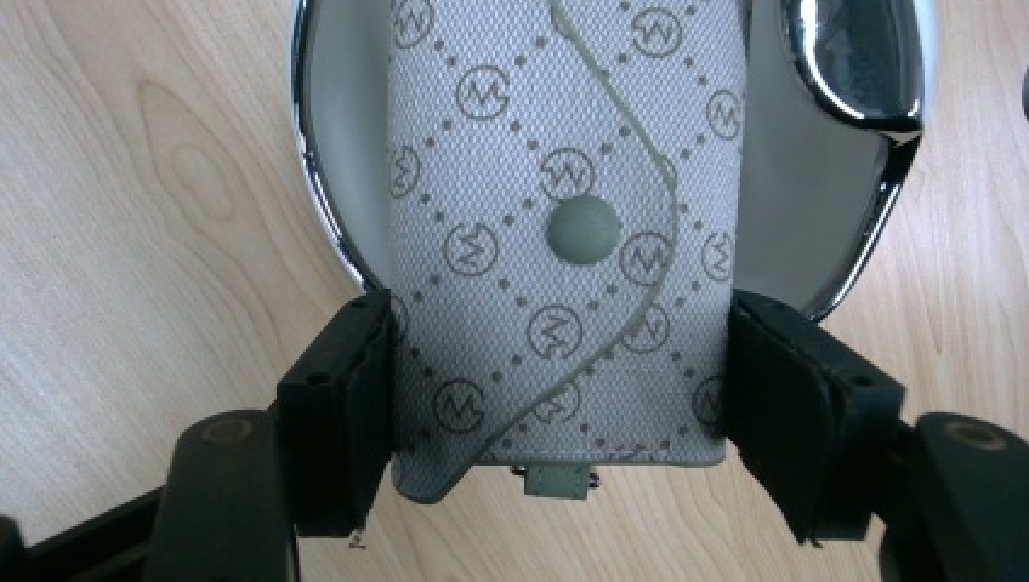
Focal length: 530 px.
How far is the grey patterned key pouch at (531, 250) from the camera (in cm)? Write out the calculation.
Actual span ≈ 5.2 cm
Opposite edges: (394, 250), (731, 250)
Apparent span = 731 - 394 = 337 px
Distance from the camera = focal length * actual span / apparent span = 530 * 5.2 / 337 = 8.2 cm
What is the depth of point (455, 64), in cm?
7.6
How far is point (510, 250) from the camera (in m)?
0.079
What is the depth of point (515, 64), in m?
0.076
